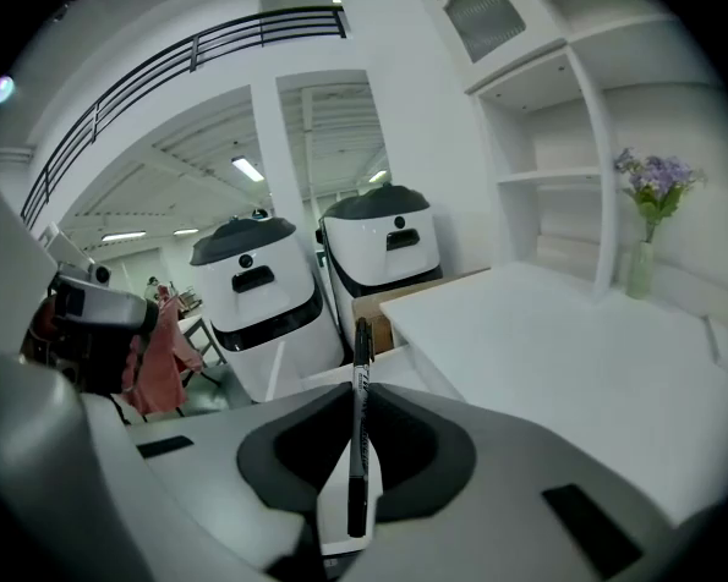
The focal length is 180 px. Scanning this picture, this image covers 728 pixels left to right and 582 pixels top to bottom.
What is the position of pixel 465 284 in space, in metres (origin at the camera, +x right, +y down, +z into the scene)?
(0.262, -0.018, 0.443)

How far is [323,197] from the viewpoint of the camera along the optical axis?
357.3 centimetres

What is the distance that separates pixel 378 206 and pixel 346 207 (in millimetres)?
141

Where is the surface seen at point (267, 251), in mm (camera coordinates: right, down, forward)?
(-395, -165, 691)

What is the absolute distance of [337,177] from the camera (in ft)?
11.610

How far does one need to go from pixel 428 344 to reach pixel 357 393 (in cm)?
19.8

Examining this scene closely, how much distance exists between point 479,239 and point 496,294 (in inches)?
22.53

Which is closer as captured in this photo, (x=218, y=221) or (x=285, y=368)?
(x=285, y=368)

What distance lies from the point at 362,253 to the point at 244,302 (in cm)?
54.9

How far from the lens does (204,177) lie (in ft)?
7.911

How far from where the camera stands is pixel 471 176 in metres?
0.715

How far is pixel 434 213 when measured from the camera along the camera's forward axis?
1.080 meters

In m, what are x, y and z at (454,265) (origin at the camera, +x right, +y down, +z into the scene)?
(0.542, -0.151, 1.038)

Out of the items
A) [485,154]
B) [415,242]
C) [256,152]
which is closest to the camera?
[485,154]

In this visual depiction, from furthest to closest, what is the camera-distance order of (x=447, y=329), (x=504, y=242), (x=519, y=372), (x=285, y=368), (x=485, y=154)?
(x=504, y=242) → (x=485, y=154) → (x=285, y=368) → (x=447, y=329) → (x=519, y=372)

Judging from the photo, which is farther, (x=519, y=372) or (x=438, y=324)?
(x=438, y=324)

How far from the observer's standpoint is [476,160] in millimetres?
653

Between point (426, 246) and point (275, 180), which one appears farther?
point (275, 180)

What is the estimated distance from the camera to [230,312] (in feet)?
2.162

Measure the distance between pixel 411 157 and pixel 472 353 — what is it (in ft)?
4.422

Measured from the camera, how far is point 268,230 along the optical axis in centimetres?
69.7

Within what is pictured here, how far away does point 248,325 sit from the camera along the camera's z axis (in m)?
0.702

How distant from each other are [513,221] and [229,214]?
16.059ft
